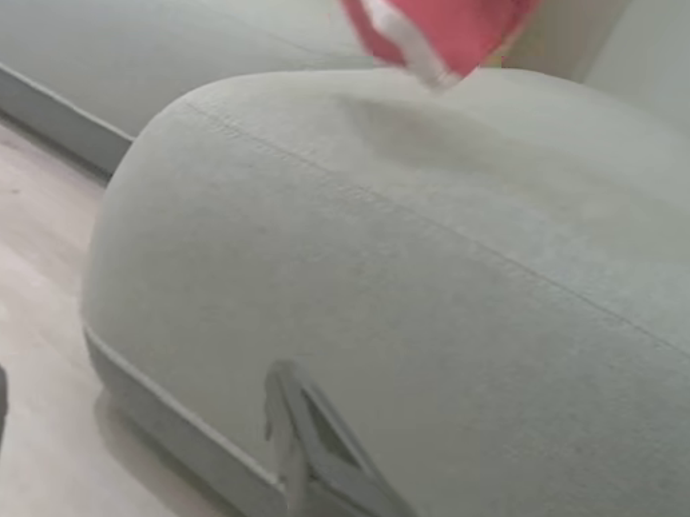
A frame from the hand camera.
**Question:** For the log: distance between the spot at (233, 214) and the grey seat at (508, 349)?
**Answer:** 201 millimetres

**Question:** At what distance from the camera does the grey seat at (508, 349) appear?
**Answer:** 425 millimetres

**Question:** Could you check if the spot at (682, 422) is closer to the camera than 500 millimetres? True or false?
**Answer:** True

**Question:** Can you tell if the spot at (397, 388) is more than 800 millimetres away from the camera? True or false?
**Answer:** False

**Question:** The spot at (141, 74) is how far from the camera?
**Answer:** 991 millimetres

